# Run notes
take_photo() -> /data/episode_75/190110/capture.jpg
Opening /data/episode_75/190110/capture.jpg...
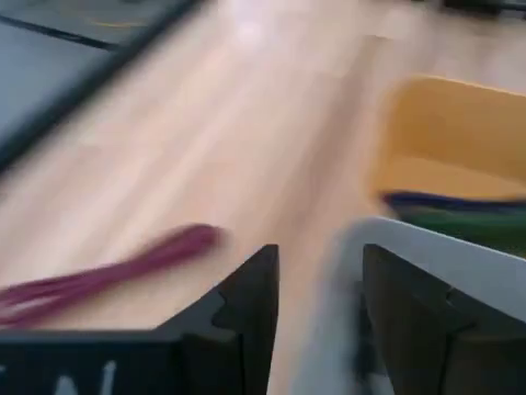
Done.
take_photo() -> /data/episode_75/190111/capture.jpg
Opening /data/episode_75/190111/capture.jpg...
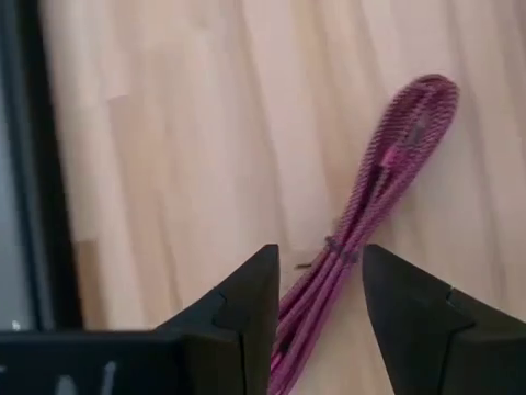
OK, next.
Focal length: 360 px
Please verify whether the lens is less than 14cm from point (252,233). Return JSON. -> {"estimate": false}
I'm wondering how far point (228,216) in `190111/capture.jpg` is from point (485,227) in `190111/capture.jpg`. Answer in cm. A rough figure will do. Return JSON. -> {"estimate_cm": 12}
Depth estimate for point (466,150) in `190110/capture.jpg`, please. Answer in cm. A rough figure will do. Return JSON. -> {"estimate_cm": 29}
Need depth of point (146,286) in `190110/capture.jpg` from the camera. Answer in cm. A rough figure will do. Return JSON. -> {"estimate_cm": 27}
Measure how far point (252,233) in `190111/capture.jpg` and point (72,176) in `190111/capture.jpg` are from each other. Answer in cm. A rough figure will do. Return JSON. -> {"estimate_cm": 12}
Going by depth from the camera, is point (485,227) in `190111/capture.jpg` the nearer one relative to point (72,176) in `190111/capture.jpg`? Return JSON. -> {"estimate": true}
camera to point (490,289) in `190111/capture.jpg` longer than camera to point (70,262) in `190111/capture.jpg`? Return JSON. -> {"estimate": false}
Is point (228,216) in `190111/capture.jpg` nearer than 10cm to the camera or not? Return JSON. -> {"estimate": false}
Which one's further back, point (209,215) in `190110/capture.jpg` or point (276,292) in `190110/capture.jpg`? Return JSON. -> {"estimate": "point (209,215) in `190110/capture.jpg`"}
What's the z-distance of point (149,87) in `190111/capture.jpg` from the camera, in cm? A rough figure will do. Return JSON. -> {"estimate_cm": 21}
